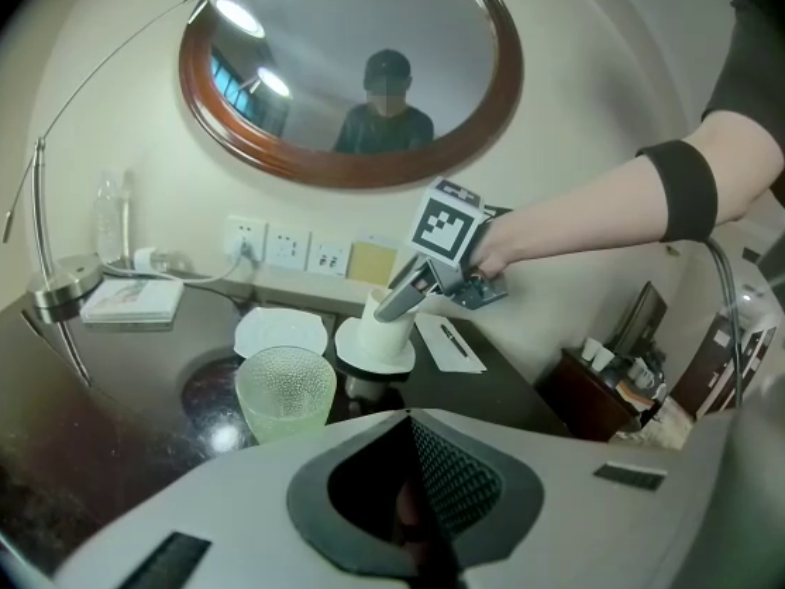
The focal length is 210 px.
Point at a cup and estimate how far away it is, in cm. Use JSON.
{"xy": [379, 340], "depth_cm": 32.3}
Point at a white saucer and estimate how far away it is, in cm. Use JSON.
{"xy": [264, 329], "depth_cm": 30.2}
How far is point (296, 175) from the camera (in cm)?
35.1
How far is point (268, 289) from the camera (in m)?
0.438
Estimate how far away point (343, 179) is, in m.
0.380
